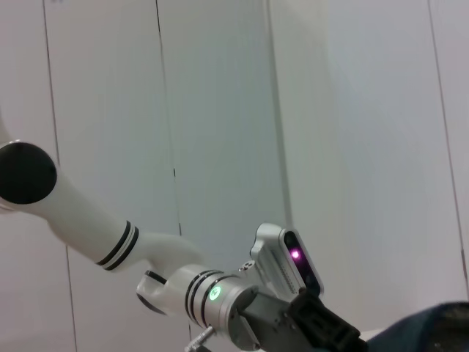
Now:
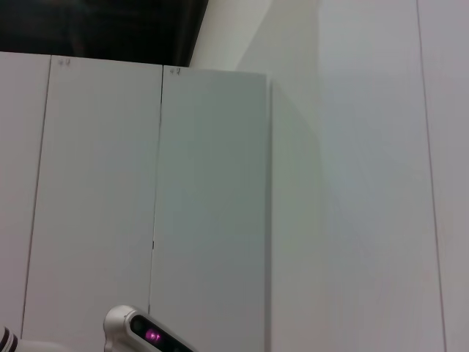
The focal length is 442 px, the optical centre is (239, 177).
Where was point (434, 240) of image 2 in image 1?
[440, 115]
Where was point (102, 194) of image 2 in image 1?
[118, 124]
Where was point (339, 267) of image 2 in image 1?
[353, 158]
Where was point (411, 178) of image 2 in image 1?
[416, 62]
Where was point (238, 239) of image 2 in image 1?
[252, 151]
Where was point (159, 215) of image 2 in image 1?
[175, 138]
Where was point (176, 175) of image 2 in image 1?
[186, 97]
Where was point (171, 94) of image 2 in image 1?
[168, 15]
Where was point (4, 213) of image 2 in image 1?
hidden
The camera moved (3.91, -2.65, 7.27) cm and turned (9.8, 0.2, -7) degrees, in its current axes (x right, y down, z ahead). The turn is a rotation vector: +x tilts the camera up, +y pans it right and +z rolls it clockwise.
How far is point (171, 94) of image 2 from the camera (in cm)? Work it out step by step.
In image 1: (168, 15)
Lens distortion: small
Corrected for the turn = (168, 15) rotated by (-9.8, -0.2, 7) degrees = (185, 89)
Shift in x = 185 - 171 = 14 px
Pixels from centre = 185 - 239 = -54 px
Depth = (focal length * move right - pixels from centre * move ahead) / shift = (442 * 3.91 - (-54) * 7.27) / 14 = (1728.22 - (-392.58)) / 14 = 2120.8 / 14 = 151.5 cm
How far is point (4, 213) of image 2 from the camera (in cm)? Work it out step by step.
In image 1: hidden, so can't triangulate
Depth by eye: about 136.5 cm
